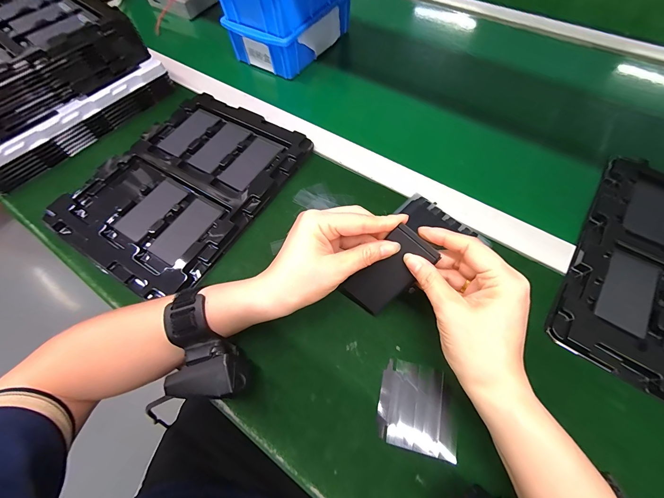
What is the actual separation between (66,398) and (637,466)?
0.463 metres

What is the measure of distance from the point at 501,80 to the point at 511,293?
0.435m

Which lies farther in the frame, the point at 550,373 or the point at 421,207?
the point at 421,207

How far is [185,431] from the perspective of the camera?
1.549ft

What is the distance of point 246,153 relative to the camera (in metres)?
0.399

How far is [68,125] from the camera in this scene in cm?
40.4

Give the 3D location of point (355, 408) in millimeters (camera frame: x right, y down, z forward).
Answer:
(21, 142, 260)

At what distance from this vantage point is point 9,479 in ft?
0.610

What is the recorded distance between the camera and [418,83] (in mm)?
496

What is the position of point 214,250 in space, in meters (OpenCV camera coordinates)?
(-0.133, 0.002, 0.331)

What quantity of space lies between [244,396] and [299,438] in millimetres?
61

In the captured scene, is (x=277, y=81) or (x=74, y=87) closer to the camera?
(x=74, y=87)

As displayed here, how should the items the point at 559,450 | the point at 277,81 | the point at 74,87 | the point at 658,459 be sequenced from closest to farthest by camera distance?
the point at 559,450, the point at 658,459, the point at 74,87, the point at 277,81

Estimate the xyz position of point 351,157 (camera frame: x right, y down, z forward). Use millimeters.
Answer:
(27, -127, 406)

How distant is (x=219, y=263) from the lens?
0.335 metres

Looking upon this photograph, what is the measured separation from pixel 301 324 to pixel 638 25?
80.4 cm

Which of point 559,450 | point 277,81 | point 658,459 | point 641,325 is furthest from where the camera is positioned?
point 277,81

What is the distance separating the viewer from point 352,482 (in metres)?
0.236

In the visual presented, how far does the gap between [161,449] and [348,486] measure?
38.9cm

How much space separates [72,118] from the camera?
406 mm

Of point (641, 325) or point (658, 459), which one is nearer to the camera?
point (658, 459)

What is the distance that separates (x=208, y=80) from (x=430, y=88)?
376mm

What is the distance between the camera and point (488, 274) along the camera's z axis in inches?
8.19
